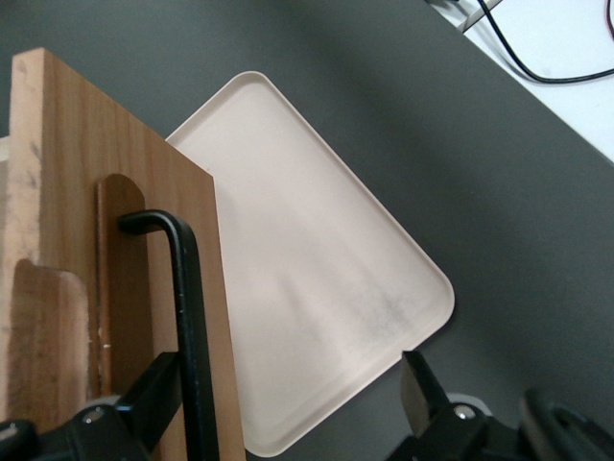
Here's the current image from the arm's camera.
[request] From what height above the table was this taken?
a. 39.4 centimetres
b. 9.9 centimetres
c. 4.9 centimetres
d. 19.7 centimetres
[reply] a. 39.4 centimetres
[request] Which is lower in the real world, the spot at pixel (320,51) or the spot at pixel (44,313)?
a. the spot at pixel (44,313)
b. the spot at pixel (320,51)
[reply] b. the spot at pixel (320,51)
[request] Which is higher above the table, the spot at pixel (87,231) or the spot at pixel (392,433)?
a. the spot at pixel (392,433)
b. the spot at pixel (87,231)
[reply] b. the spot at pixel (87,231)
